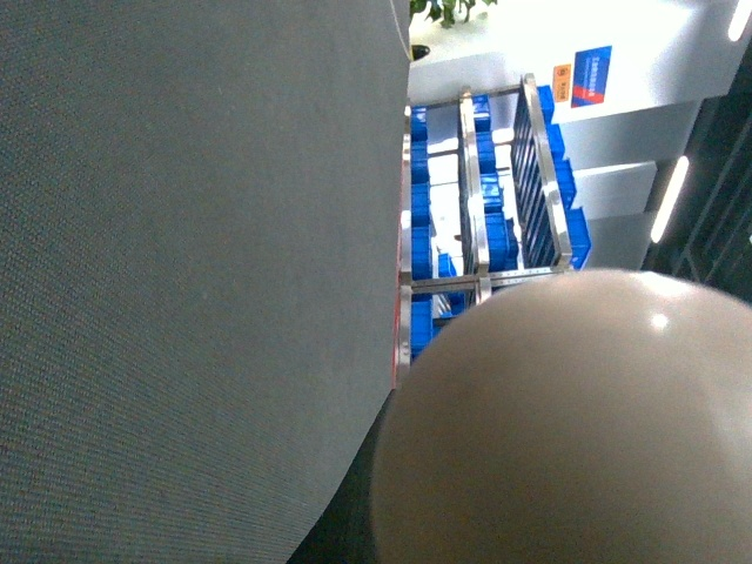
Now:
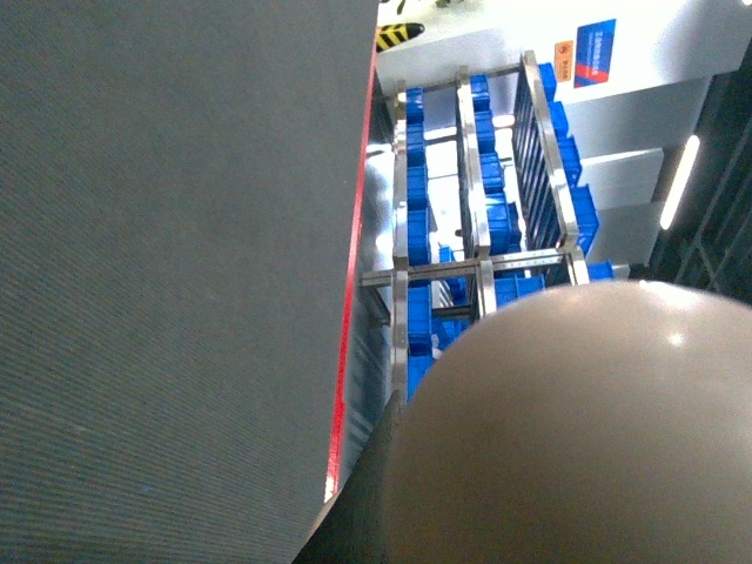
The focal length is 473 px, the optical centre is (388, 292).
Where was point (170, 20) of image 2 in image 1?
[308, 241]
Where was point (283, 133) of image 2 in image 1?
[352, 265]
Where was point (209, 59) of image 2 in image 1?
[322, 248]
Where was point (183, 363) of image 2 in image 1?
[320, 451]
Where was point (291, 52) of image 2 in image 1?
[354, 197]
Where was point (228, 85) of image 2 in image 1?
[329, 257]
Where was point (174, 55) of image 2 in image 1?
[310, 262]
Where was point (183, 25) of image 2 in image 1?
[313, 239]
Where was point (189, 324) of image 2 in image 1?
[321, 426]
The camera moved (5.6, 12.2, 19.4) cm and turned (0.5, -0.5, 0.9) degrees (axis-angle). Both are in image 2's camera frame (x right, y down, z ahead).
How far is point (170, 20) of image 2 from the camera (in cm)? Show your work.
Same point in image 1: (308, 241)
Lens distortion: small
Corrected for the turn = (308, 241) rotated by (-0.5, 0.5, -0.9) degrees = (312, 246)
Disparity in y = 246 - 20 = 226 px
Pixels from centre = 246 - 292 = -46 px
Depth = (focal length · move down - pixels from centre · move ahead) / disparity = (473 · 12.2 - (-46) · 19.4) / 226 = (5770.6 - (-892.4)) / 226 = 6663 / 226 = 29.5 cm
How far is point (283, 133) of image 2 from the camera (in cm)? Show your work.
Same point in image 1: (352, 265)
Lens distortion: small
Corrected for the turn = (352, 265) rotated by (-0.5, 0.5, -0.9) degrees = (356, 270)
Disparity in y = 270 - 133 = 137 px
Pixels from centre = 270 - 292 = -22 px
Depth = (focal length · move down - pixels from centre · move ahead) / disparity = (473 · 12.2 - (-22) · 19.4) / 137 = (5770.6 - (-426.8)) / 137 = 6197.4 / 137 = 45.2 cm
